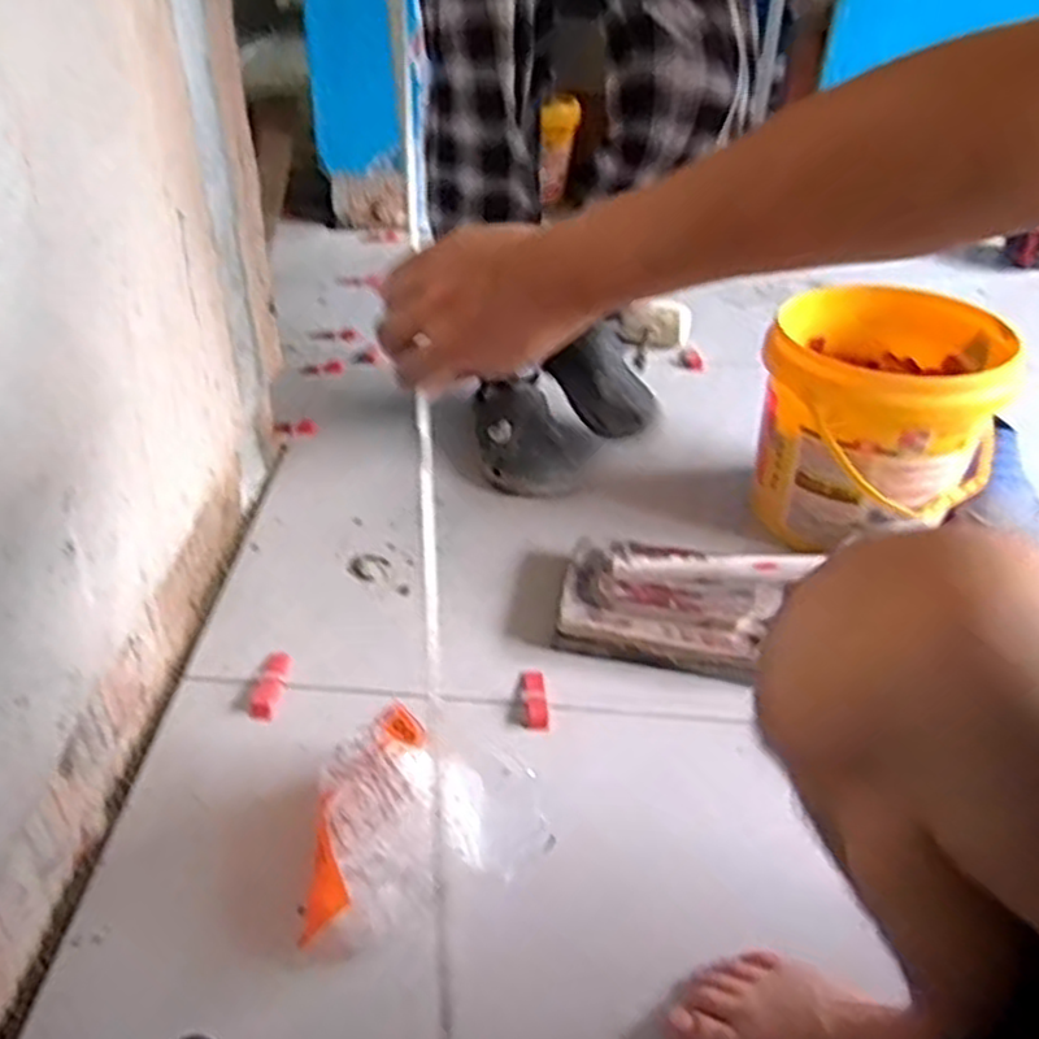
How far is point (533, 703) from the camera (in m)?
0.864
